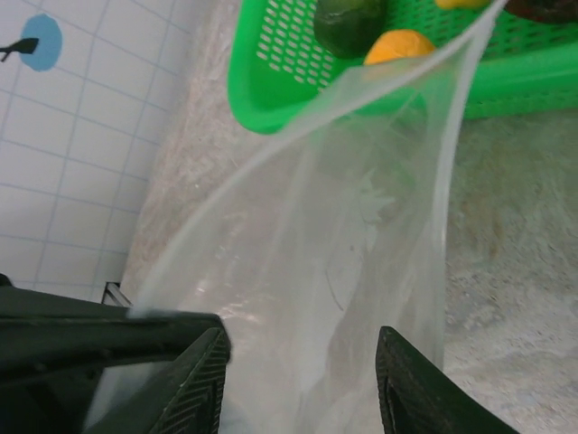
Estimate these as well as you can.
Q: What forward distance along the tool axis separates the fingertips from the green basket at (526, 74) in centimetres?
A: 5.8 cm ahead.
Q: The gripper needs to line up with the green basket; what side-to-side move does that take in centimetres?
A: Maybe 7.6 cm right.
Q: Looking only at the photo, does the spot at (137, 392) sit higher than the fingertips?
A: No.
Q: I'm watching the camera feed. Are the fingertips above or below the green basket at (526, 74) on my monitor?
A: The fingertips appear below the green basket at (526, 74) in the photo.
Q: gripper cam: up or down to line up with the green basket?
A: Shift up.
